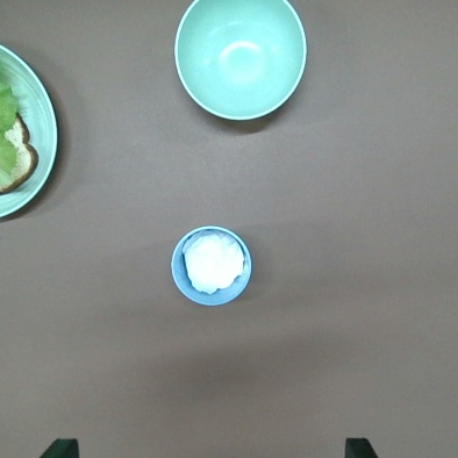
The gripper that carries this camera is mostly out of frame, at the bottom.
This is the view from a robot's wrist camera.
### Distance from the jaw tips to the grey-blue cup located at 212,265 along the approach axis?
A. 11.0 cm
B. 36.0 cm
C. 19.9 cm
B

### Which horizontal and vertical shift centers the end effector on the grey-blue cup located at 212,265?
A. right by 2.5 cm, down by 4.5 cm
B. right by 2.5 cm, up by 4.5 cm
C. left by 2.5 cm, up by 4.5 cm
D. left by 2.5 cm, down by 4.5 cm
C

